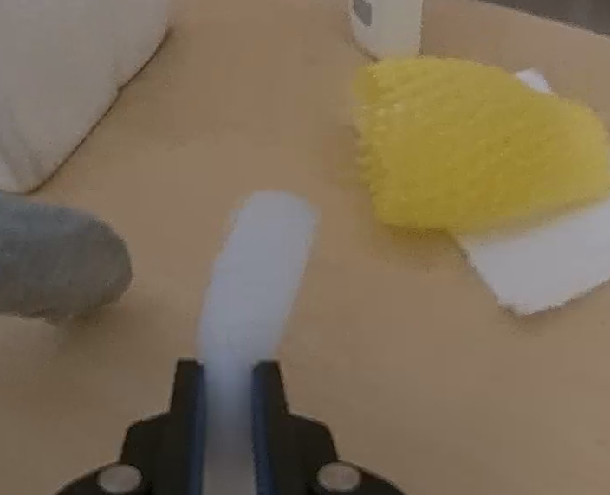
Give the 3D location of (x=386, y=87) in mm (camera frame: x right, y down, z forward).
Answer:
(32, -60, 193)

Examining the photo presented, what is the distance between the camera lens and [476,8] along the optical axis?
34.0 cm

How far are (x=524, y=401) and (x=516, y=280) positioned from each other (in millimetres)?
49

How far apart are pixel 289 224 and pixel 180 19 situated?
259 mm

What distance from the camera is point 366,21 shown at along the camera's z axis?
0.920ft

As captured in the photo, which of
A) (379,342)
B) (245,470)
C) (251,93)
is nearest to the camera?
(245,470)

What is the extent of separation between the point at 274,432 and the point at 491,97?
0.518 feet

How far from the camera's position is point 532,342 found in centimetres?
18.2

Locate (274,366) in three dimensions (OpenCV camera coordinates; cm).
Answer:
(-0.7, 2.7, 11.8)

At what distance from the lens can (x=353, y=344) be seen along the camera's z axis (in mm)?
185

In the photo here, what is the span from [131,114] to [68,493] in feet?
0.793

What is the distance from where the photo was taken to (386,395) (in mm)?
172

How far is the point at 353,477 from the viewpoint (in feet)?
0.267

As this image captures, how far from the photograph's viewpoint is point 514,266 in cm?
20.1

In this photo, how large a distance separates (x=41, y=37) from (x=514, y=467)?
0.259m

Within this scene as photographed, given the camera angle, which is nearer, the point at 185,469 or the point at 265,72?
the point at 185,469

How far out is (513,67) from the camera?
292 mm

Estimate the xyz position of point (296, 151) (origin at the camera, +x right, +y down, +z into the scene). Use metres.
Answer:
(-0.003, -0.045, 0.249)

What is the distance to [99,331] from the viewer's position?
189 millimetres

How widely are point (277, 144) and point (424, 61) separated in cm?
8.5

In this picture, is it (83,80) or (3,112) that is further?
(83,80)

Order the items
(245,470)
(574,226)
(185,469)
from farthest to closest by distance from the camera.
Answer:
(574,226), (245,470), (185,469)
